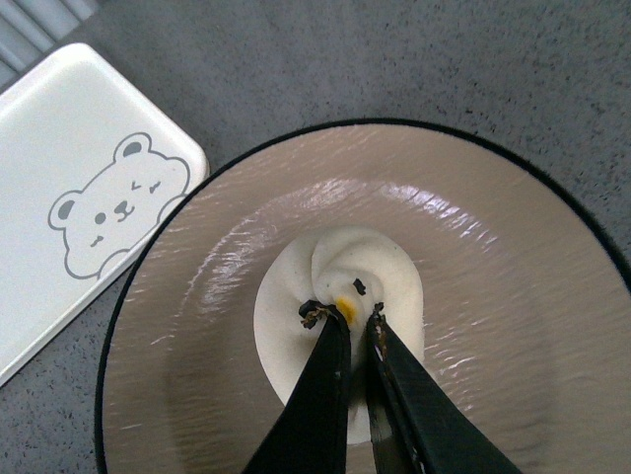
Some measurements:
Question: Locate a steamed bun with one point. Write "null" for anything that's not in the picture.
Answer: (340, 265)

Question: Where in the image do you see a plate, and how far from the camera (in metres)? Write "null" for anything that's not in the picture.
Answer: (493, 296), 0.165 m

Question: Checking: how far is the point at (44, 140) from my camera right now in metres?
Answer: Around 0.366 m.

